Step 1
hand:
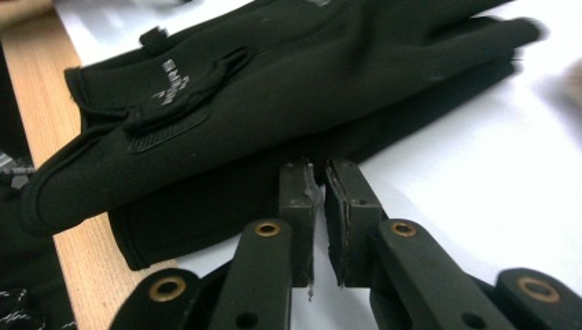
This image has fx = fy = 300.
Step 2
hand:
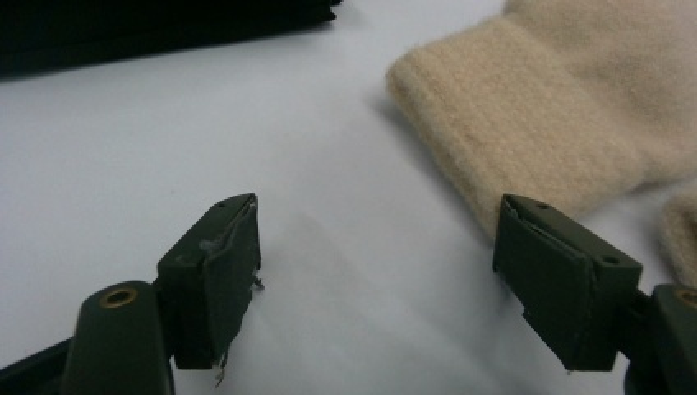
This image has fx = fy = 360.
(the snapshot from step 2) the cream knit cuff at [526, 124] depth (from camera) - 11 cm
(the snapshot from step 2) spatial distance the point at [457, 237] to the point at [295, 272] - 5 cm
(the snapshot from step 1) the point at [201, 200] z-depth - 10 cm
